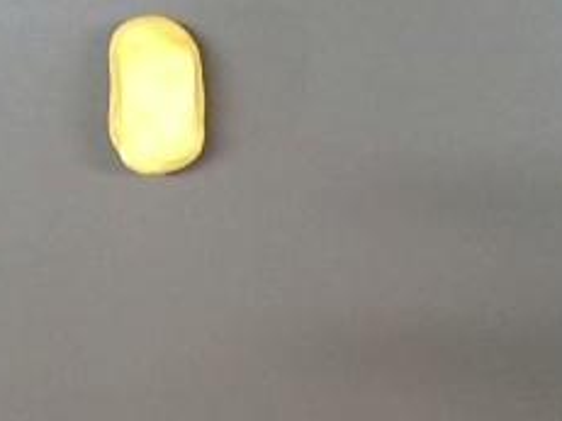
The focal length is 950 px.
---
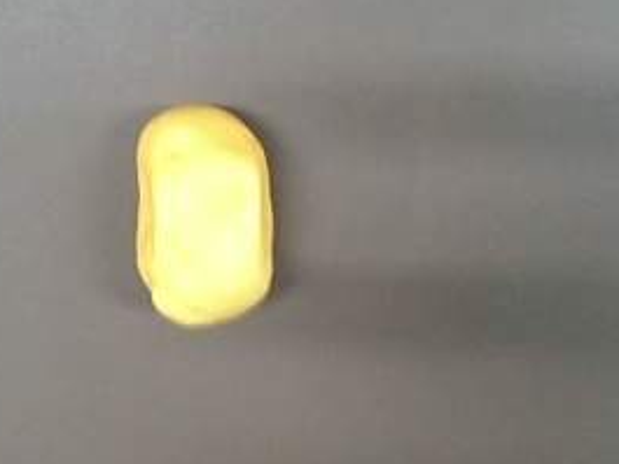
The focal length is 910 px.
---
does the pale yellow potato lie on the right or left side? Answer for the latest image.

left

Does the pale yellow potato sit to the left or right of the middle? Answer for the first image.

left

